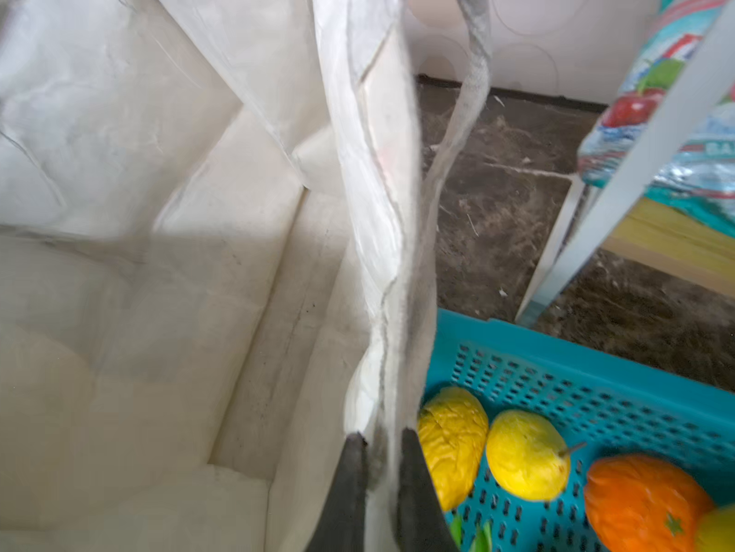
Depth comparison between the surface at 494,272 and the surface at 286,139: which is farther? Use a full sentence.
Between the surface at 494,272 and the surface at 286,139, the one lying at greater depth is the surface at 494,272.
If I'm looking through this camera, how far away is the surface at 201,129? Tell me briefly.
The surface at 201,129 sits 22.4 centimeters from the camera.
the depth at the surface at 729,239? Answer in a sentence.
The camera's distance to the surface at 729,239 comes out to 11.9 centimeters.
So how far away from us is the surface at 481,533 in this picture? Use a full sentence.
The range from the camera to the surface at 481,533 is 18.9 centimeters.
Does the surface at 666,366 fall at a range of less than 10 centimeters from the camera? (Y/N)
N
